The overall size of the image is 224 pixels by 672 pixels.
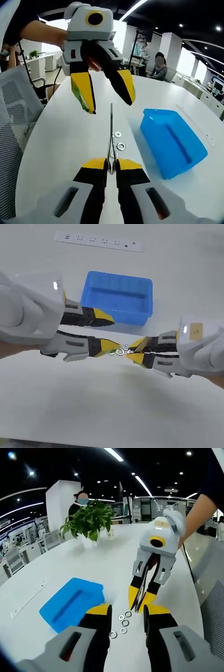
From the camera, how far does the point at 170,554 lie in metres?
0.161

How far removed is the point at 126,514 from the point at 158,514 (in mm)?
4060

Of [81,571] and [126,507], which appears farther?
[126,507]

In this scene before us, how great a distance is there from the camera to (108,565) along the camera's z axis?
1.459ft

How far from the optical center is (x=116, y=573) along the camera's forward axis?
0.379 meters

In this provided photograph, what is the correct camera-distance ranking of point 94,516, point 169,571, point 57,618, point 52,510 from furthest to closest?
point 52,510, point 94,516, point 57,618, point 169,571

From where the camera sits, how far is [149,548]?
0.588ft

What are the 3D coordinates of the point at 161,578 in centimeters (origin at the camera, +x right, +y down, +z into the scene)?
(9.4, 3.7, 17.0)

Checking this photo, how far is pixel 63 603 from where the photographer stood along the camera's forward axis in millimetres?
253

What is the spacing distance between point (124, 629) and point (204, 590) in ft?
0.908

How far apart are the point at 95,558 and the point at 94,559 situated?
0.049ft

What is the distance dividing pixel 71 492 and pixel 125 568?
3.635m

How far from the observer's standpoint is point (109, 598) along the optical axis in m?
0.273

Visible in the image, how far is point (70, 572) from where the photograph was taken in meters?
0.446

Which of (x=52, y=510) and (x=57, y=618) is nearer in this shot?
(x=57, y=618)

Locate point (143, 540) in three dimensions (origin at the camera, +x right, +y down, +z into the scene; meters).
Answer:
(0.056, -0.035, 0.168)

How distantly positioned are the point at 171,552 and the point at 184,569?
0.824ft

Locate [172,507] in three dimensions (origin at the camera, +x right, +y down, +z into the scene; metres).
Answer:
(3.329, -3.069, 4.211)

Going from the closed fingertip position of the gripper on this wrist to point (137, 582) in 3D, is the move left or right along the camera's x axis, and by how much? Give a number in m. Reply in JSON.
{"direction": "right", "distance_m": 0.028}

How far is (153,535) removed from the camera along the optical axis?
144mm

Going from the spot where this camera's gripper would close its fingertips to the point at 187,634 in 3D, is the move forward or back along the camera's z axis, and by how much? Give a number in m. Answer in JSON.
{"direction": "back", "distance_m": 0.077}

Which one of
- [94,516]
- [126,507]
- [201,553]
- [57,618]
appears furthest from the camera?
[201,553]

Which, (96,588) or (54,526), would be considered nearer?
(96,588)

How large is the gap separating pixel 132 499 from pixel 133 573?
598.8 centimetres

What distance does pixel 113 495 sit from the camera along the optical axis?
4.472m

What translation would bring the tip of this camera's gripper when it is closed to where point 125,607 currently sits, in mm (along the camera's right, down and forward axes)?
(10, 65, 121)

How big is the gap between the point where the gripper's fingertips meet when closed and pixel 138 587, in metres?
0.071
